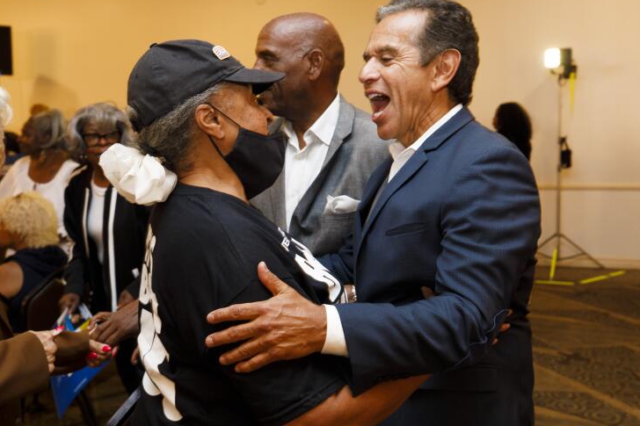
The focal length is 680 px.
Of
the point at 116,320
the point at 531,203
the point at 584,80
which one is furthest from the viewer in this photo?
the point at 584,80

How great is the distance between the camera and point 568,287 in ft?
23.0

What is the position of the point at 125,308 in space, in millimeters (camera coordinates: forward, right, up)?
(2414, -694, -342)

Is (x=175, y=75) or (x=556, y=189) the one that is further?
(x=556, y=189)

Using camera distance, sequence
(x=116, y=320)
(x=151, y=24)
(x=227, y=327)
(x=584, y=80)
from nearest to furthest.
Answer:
(x=227, y=327) < (x=116, y=320) < (x=584, y=80) < (x=151, y=24)

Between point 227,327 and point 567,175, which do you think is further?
point 567,175

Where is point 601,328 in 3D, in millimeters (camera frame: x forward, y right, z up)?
(5472, 2289, -943)

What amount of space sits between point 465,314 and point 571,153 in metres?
7.34

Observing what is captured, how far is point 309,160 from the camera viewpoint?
240cm

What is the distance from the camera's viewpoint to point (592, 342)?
5.14 m

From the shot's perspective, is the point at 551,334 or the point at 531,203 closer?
the point at 531,203

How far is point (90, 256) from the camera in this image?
129 inches

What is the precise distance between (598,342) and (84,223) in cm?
386

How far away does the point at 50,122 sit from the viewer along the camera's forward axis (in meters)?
5.13

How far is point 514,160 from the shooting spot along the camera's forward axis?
4.87ft

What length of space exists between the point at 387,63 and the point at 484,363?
79cm

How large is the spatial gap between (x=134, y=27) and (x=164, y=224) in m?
9.75

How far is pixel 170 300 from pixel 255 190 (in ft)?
1.09

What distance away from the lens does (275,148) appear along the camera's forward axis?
148 cm

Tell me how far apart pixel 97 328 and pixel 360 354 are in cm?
141

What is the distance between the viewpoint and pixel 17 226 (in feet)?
12.7

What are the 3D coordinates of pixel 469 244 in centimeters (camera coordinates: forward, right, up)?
(138, 31, -6)

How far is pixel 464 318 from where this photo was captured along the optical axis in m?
1.33
